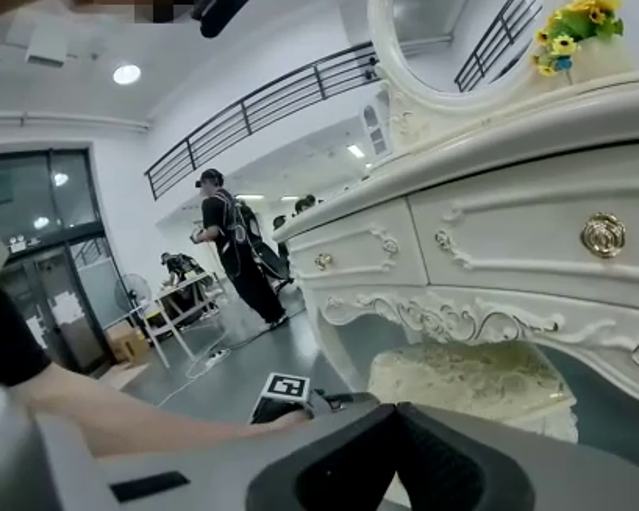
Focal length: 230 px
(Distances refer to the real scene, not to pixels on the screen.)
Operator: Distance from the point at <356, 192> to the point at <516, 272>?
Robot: 0.220 meters.
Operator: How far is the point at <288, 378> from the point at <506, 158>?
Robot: 0.392 meters.
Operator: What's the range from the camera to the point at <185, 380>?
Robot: 1.927 meters.
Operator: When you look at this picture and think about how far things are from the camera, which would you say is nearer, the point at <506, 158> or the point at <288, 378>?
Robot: The point at <506, 158>.
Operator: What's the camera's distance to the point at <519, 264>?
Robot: 0.163 meters.
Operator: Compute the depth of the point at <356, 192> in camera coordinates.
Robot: 0.317 meters.
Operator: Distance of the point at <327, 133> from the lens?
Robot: 4.039 meters.
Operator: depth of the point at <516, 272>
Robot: 0.169 meters.
